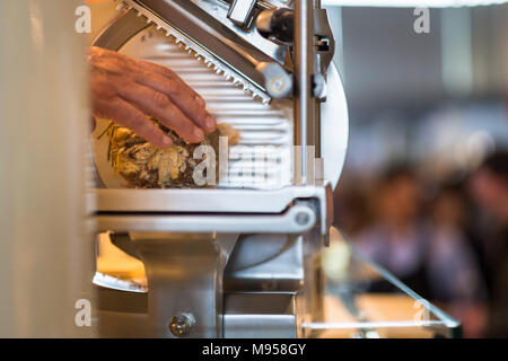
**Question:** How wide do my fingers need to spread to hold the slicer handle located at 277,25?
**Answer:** about 0.042 metres

